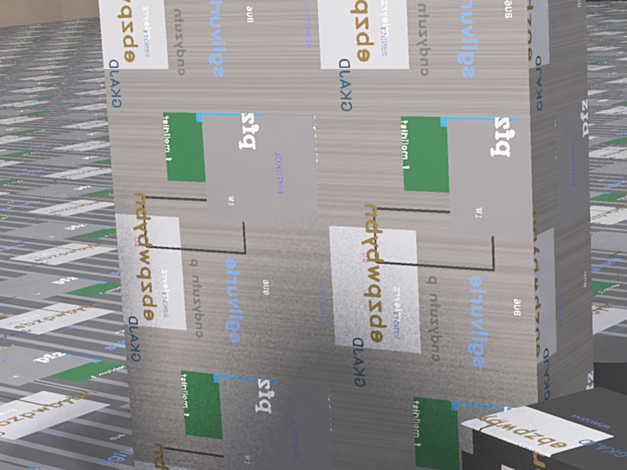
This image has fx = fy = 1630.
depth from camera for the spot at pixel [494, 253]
60.2 centimetres
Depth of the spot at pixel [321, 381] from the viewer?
65.2 centimetres
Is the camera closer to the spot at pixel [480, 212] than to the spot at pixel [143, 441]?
Yes
